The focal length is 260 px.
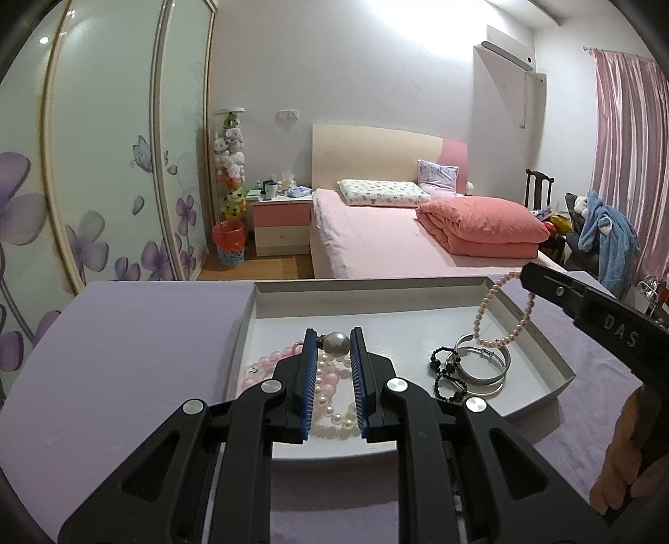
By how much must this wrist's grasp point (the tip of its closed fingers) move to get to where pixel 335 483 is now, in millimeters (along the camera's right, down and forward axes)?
(2, 113, 4)

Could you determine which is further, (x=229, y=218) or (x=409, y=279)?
(x=229, y=218)

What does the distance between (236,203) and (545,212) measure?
9.122 feet

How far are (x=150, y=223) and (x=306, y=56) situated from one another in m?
1.73

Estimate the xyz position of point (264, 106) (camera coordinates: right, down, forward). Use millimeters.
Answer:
(-553, -1331, 1712)

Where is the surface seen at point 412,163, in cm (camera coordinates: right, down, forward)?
(68.4, -94.1, 203.2)

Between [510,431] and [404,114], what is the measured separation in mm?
2376

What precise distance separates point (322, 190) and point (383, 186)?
0.50 m

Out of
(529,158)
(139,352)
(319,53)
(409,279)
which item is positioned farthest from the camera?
(529,158)

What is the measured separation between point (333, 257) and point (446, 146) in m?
1.72

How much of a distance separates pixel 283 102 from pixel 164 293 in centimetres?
198.1

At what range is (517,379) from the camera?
206mm

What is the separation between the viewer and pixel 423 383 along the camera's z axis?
0.21 meters

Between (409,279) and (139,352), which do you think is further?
(409,279)

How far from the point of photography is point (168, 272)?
1299 mm

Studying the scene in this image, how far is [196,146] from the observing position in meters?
1.56

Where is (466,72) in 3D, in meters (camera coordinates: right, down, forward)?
(1.283, -1.925, 1.680)

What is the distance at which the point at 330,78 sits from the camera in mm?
1667

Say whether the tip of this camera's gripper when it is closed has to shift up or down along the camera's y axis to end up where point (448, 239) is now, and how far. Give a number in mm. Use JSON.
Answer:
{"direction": "up", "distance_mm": 197}

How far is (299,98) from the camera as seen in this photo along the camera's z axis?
1722 millimetres

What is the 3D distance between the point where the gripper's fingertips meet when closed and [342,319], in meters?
0.17

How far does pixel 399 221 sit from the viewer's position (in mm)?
1515

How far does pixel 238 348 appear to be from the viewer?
21.0cm

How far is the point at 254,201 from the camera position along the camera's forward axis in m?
1.78

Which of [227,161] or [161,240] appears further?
[227,161]

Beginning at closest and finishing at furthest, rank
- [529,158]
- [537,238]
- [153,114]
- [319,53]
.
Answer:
[153,114], [537,238], [319,53], [529,158]

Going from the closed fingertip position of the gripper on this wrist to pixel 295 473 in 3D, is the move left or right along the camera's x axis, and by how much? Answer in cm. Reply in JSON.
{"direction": "left", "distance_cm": 2.7}
